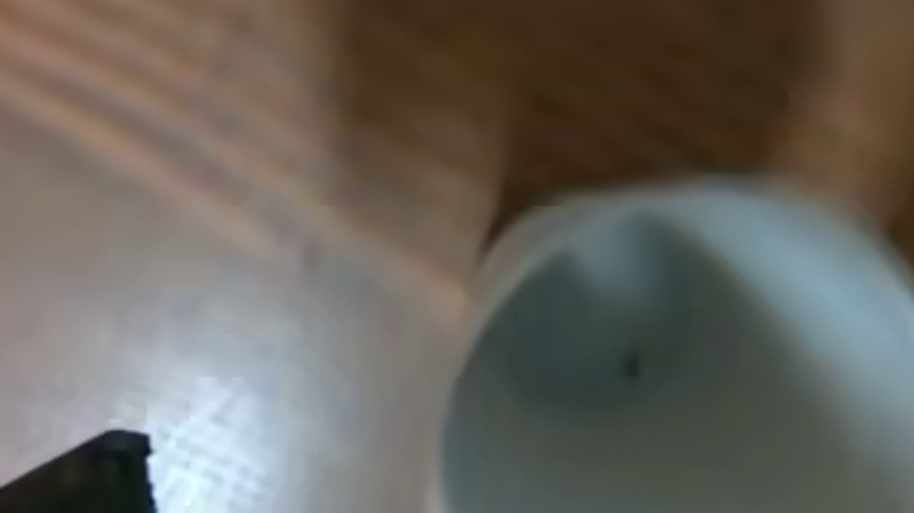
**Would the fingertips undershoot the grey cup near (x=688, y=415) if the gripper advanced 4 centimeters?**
yep

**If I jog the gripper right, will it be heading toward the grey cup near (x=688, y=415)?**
yep

